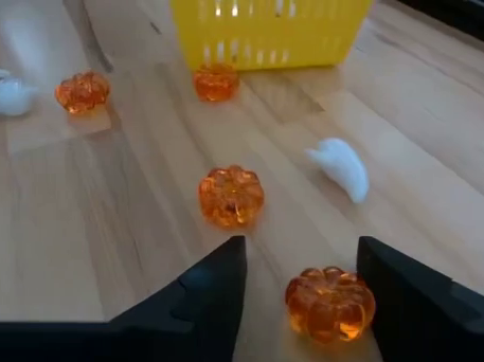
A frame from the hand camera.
- breadth of the white trinket: 14 mm
- distance camera to the yellow bin: 179 mm
